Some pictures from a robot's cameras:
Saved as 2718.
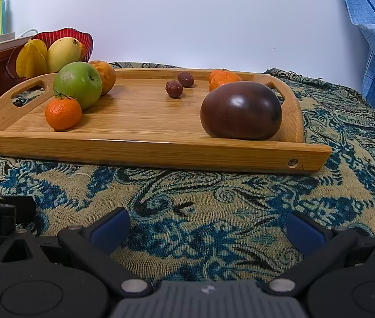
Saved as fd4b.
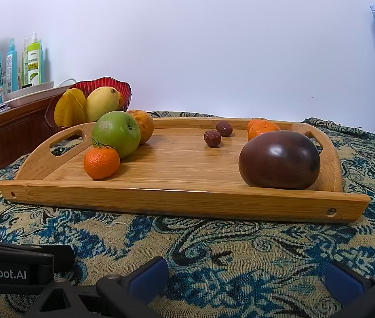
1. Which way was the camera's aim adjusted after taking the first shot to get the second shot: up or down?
up
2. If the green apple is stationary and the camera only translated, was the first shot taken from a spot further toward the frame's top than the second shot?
no
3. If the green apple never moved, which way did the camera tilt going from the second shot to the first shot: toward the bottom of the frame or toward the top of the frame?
toward the bottom of the frame
